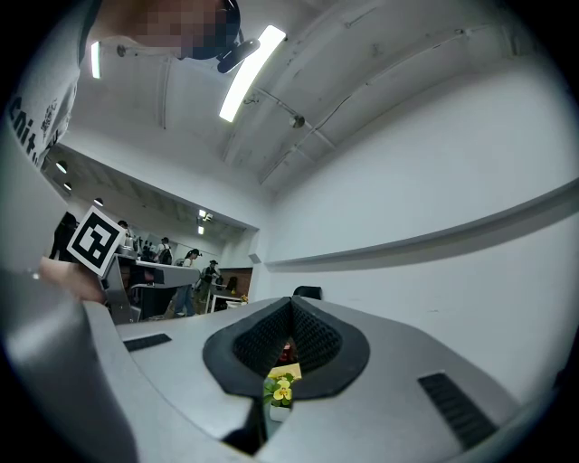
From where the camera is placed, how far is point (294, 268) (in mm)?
1918

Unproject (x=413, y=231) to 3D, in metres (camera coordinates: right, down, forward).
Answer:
(0.866, 0.013, 0.769)

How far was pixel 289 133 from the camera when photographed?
200.0 cm

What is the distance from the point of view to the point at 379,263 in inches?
40.24

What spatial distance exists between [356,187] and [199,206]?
2508 mm

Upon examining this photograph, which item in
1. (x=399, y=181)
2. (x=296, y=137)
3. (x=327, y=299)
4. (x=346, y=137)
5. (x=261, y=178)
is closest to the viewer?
(x=399, y=181)

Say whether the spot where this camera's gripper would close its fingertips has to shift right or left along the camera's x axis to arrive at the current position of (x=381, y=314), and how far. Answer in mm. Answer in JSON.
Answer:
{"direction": "right", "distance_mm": 711}

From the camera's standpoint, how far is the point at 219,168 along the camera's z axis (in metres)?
2.47

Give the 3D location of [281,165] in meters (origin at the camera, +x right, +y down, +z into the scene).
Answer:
(-0.170, -1.220, 2.448)

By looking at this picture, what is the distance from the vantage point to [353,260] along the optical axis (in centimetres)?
123.9

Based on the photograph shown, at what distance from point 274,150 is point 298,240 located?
177.9 cm

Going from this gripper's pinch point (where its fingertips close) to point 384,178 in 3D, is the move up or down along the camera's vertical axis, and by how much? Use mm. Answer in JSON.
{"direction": "up", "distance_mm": 536}

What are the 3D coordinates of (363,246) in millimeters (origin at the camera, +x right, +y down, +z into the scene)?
(611, 138, 1069)

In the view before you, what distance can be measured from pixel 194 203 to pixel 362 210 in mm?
2554

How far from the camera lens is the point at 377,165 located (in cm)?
118.5

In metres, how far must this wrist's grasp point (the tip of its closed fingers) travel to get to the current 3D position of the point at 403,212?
1.17

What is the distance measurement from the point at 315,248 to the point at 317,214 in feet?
1.44

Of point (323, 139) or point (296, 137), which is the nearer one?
point (323, 139)

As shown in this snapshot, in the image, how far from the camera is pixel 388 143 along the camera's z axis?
1.12 meters

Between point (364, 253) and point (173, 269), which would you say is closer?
point (173, 269)

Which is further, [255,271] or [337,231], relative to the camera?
[255,271]

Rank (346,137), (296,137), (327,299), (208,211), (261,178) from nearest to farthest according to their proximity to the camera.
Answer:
(327,299)
(346,137)
(296,137)
(208,211)
(261,178)

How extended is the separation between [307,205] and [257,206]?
1.27m

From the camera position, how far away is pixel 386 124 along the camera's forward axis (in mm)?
1186

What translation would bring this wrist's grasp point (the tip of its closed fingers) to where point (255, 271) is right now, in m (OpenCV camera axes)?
(-0.678, 0.759, 2.443)

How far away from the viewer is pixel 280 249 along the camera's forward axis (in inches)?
84.43

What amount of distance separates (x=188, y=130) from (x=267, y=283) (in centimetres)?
339.5
